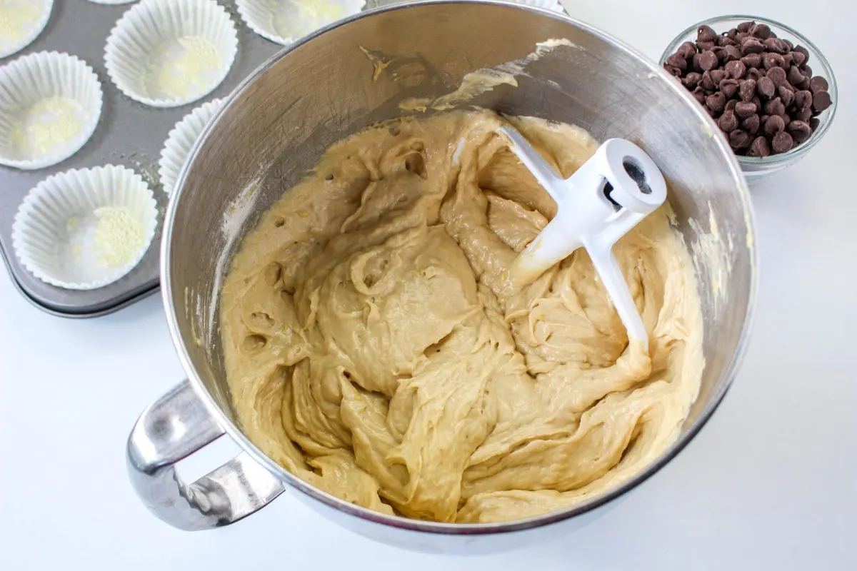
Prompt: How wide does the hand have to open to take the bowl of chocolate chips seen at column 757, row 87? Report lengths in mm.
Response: 80 millimetres

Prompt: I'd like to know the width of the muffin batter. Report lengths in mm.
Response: 204 millimetres

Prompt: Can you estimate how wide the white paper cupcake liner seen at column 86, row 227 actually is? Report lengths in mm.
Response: 72 millimetres

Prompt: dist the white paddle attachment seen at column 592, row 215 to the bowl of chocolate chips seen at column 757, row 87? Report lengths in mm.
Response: 132 millimetres

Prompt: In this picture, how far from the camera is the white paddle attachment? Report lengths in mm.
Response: 392 millimetres

